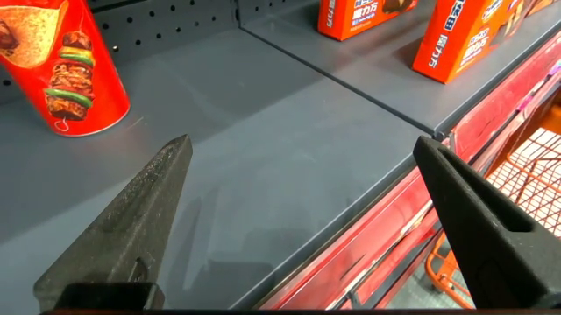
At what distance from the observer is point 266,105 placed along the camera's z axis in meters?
0.26

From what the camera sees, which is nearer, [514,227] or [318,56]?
[514,227]

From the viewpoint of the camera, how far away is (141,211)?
8.3 cm

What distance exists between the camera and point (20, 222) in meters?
0.18

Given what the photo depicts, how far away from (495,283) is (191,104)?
0.24m

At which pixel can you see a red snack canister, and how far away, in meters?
(65,74), 0.203 meters

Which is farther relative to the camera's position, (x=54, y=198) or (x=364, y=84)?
(x=364, y=84)

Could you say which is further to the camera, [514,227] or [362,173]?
[362,173]

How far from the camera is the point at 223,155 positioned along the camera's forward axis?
22.1 centimetres

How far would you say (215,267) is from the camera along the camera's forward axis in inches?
6.47

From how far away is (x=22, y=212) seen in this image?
0.610ft

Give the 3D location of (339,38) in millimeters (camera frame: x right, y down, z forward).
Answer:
(68, -141, 338)

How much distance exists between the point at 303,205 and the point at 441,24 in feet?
0.71

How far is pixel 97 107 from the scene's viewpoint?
0.745 feet

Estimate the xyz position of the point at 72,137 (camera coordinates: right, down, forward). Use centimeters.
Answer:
(-17.0, -1.7, 23.2)

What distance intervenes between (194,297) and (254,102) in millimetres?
169

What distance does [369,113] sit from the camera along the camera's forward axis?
25.6 centimetres

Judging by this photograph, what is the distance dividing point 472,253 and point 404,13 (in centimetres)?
39.6
